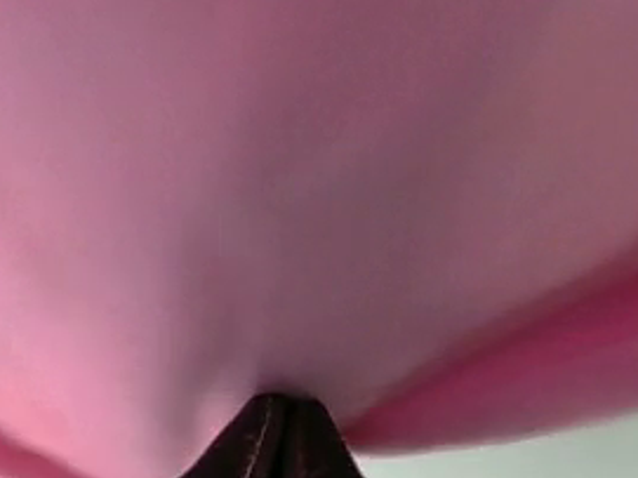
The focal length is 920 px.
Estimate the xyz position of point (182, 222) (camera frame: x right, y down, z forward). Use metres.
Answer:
(-0.019, -0.002, 0.129)

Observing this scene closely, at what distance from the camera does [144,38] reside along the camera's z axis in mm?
109

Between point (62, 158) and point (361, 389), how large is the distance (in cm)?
6.1

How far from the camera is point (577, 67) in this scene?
107 millimetres

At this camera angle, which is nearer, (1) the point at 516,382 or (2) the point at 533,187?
(2) the point at 533,187

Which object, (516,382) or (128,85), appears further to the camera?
(516,382)

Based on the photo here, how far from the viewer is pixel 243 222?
128 mm

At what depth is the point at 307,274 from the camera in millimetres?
134

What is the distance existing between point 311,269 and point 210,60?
0.036m

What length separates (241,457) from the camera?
0.110 m

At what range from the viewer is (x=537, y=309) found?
0.440 ft

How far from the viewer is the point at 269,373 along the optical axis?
15.1 cm

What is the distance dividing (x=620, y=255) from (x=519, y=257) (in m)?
0.014

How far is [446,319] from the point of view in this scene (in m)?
0.137

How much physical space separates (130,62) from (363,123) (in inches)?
1.14

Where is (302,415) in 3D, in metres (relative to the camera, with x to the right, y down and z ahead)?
(-0.002, 0.025, 0.128)

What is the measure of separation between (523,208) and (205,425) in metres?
0.075

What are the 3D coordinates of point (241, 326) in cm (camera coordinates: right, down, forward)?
(-1.2, 1.4, 14.3)

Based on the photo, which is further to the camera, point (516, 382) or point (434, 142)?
point (516, 382)

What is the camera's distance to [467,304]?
0.443 ft

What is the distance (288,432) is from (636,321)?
5.2 cm
